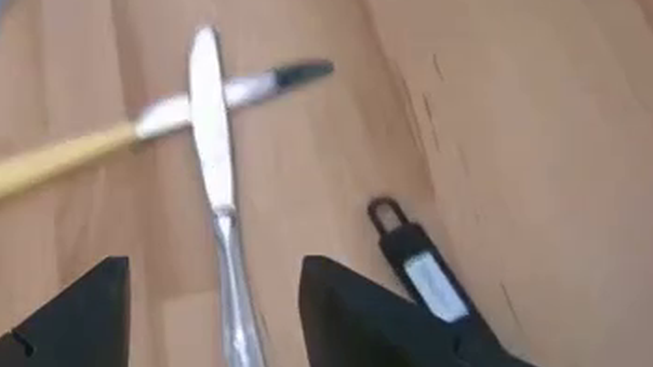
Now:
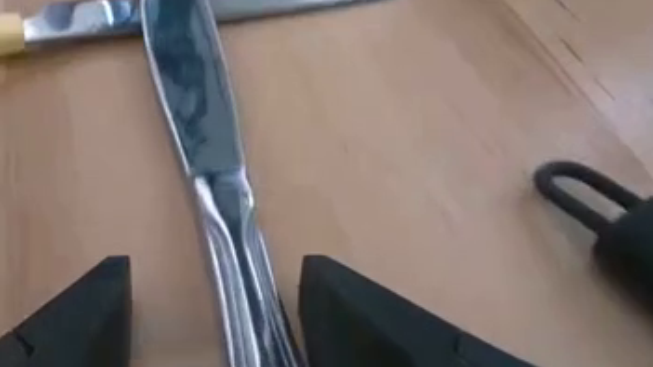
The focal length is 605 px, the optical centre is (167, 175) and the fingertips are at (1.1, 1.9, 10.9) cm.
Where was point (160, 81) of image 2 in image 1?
[201, 158]
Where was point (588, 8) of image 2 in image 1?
[453, 69]
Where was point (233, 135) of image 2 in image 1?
[230, 193]
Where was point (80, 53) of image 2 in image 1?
[165, 139]
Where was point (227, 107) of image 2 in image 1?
[232, 176]
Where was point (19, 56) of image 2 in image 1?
[136, 146]
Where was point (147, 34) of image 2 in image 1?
[194, 127]
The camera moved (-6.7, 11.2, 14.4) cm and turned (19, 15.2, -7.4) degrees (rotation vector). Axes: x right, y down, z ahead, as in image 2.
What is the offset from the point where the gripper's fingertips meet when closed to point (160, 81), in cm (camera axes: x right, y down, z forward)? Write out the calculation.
Match in image 1: (201, 158)
Lens distortion: small
Corrected for the turn = (201, 158) rotated by (-19, -15.2, 7.4) degrees = (23, 361)
Shift in y = 361 − 81 = 280 px
Pixels from centre = 361 − 175 = 186 px
Depth = (focal length × move down − pixels from centre × move ahead) / shift = (605 × 11.2 − 186 × 14.4) / 280 = (6776 − 2678.4) / 280 = 4097.6 / 280 = 14.6 cm
Right of the camera = (x − centre x) × depth / focal length = (160 − 167) × 14.6 / 605 = -0.2 cm
Down from the camera = (y − centre y) × depth / focal length = (81 − 175) × 14.6 / 605 = -2.3 cm
From the fingertips = (right, down, depth) − fingertips = (-0.2, -2.3, 14.6) − (1.1, 1.9, 10.9) = (-1.3, -4.2, 3.7) cm
Is that point where the fingertips would close? no
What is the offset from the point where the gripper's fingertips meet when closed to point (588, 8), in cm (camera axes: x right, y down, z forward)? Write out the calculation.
Match in image 1: (453, 69)
Lens distortion: small
Corrected for the turn = (453, 69) rotated by (-19, -15.2, 7.4) degrees = (273, 298)
Shift in x = 273 − 588 = -315 px
Pixels from centre = 273 − 167 = 106 px
Depth = (focal length × move right − pixels from centre × move ahead) / shift = (605 × (-6.7) − 106 × 14.4) / (-315) = (-4053.5 − 1526.4) / (-315) = -5579.9 / (-315) = 17.7 cm
Right of the camera ≈ 12.5 cm
Down from the camera ≈ -5.0 cm
From the fingertips = (right, down, depth) − fingertips = (12.5, -5.0, 17.7) − (1.1, 1.9, 10.9) = (11.4, -6.9, 6.8) cm
Is that point where the fingertips would close? no
